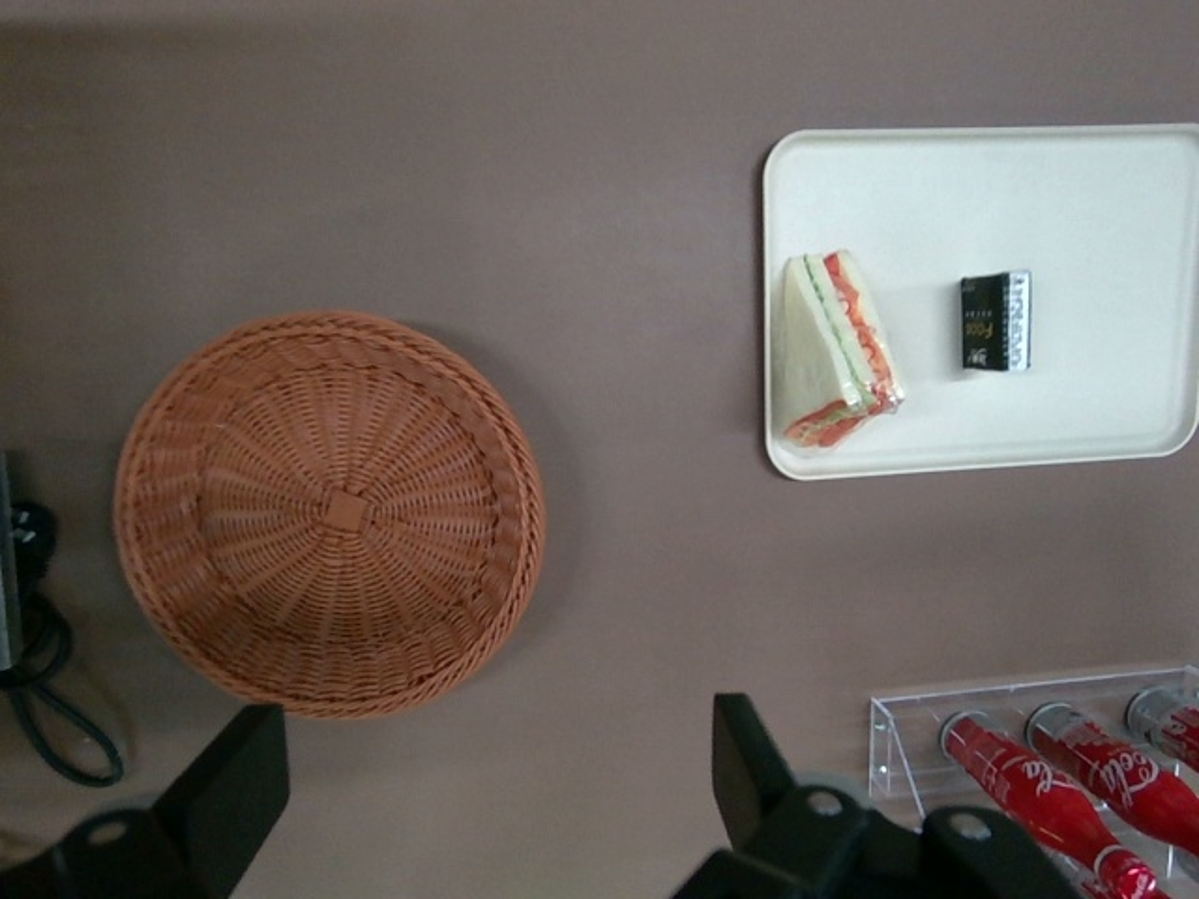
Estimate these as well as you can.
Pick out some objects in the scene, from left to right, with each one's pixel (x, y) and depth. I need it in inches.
- round wicker basket: [323, 514]; 21.6 in
- sandwich: [838, 369]; 19.3 in
- clear plastic bin: [909, 778]; 25.3 in
- small black box: [995, 309]; 21.2 in
- red cola bottle: [1051, 808]; 20.2 in
- white tray: [1104, 220]; 22.9 in
- red cola bottle: [1147, 796]; 20.6 in

